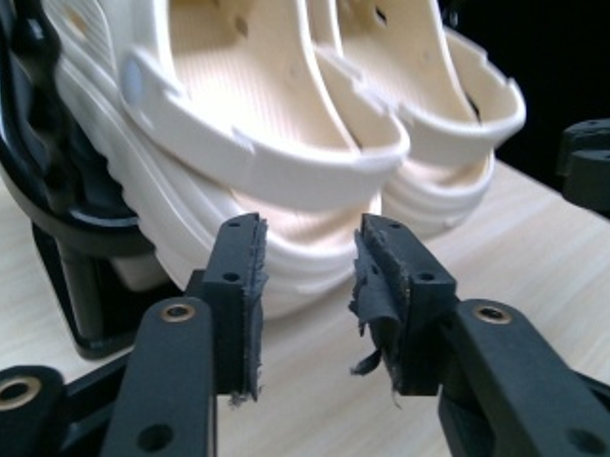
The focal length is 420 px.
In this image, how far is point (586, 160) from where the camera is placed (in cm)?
17.2

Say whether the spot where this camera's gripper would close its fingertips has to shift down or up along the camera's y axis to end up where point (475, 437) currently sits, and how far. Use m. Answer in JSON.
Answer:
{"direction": "down", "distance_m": 0.026}

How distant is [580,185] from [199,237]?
0.155 metres

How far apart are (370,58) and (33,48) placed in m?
0.189

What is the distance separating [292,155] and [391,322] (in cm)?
7.5

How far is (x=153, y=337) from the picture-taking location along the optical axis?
62mm

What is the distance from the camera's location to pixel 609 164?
16.8 centimetres

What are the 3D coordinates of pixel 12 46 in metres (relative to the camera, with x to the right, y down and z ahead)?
(-0.098, -0.061, 0.131)

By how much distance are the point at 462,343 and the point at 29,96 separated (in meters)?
0.165

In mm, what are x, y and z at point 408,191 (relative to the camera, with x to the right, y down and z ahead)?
(48, -17, 198)

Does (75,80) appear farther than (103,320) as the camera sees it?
No

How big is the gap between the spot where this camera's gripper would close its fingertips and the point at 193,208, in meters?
0.060

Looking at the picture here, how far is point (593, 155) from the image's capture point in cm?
17.5

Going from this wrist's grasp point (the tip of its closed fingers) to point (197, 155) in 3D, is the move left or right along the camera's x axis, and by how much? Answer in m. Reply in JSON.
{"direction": "left", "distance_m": 0.039}

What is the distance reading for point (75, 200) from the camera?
0.173 metres

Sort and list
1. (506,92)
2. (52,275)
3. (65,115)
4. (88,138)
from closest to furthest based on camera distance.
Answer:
(65,115), (88,138), (506,92), (52,275)

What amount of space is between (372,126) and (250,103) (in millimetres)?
64

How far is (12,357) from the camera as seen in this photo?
0.227 metres

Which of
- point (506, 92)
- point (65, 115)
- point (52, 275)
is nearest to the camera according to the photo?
point (65, 115)

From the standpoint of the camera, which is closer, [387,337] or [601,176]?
[387,337]

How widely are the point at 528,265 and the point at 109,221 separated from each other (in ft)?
1.192

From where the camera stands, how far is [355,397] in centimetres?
25.4

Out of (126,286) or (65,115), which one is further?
(126,286)

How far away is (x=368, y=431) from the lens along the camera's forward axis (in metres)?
0.239

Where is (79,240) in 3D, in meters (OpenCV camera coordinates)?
(-0.101, 0.006, 0.177)

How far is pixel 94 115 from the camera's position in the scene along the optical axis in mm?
165

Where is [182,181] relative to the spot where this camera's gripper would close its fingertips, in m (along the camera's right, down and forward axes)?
(-0.047, -0.025, 0.036)
